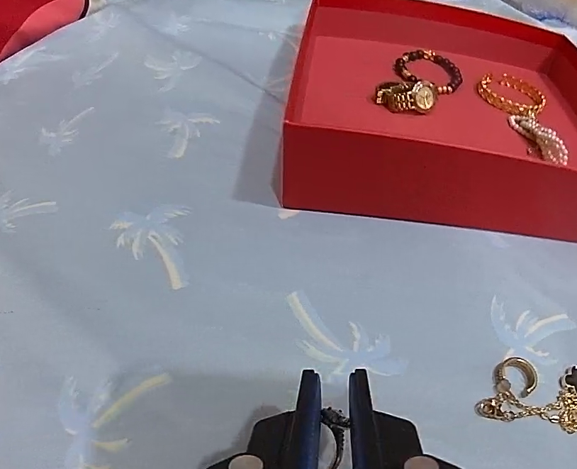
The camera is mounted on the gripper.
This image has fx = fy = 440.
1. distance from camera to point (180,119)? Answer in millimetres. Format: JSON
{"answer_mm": 268}
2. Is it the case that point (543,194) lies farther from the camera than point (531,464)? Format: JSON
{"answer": true}
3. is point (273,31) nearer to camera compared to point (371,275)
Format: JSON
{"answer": false}
